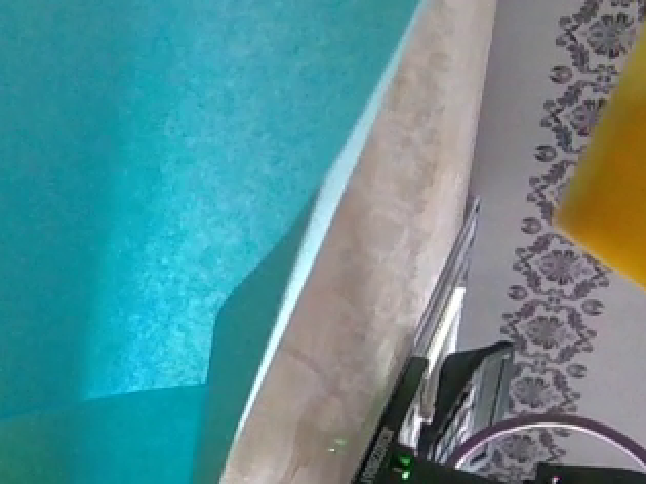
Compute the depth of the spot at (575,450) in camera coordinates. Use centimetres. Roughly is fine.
About 71 centimetres

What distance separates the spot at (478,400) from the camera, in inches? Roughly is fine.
About 24 inches

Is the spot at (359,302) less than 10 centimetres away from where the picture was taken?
No

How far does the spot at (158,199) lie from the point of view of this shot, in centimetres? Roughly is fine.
About 11 centimetres

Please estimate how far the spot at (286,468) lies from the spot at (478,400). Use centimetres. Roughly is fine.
About 40 centimetres

